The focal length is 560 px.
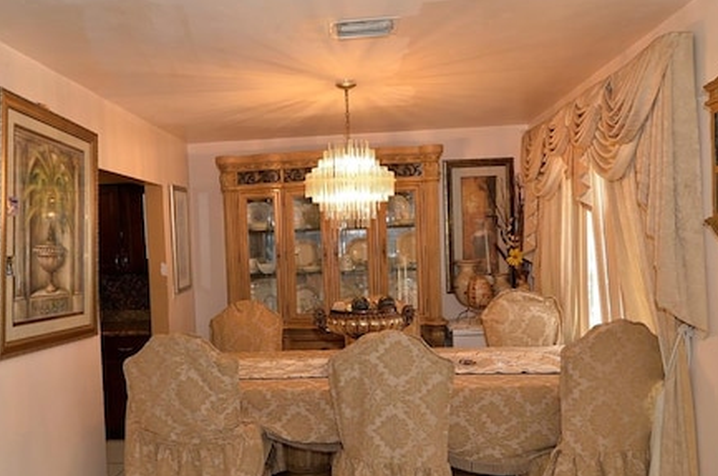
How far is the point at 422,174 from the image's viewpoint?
4.70 meters

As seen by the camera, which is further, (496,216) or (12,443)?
(496,216)

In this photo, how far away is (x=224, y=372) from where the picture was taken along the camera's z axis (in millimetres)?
2605

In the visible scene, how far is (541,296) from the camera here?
398cm

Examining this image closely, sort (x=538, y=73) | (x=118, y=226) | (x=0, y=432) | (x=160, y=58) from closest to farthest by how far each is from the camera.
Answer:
(x=0, y=432)
(x=160, y=58)
(x=538, y=73)
(x=118, y=226)

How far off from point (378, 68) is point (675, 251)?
1.67 meters

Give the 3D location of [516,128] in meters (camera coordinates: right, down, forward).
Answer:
(1.34, -0.94, 4.95)

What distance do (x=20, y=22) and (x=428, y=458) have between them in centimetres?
255

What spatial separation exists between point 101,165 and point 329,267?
2047mm

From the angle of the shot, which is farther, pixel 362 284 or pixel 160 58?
pixel 362 284

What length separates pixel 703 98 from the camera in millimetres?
2368

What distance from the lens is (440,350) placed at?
3566mm

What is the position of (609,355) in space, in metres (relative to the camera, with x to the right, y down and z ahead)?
(1.09, 0.52, 2.53)

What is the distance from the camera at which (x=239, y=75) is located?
3.02m

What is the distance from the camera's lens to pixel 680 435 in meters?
2.45

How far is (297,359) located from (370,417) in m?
0.83

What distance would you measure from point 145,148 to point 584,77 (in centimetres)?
295

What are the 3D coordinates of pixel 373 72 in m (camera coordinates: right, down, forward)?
(0.08, -0.91, 3.12)

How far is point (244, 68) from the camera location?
2915 mm

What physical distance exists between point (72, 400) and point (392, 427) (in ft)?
5.53

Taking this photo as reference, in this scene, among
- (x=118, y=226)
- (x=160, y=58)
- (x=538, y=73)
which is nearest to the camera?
(x=160, y=58)

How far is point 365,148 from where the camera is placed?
349 centimetres

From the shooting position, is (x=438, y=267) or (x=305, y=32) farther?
(x=438, y=267)
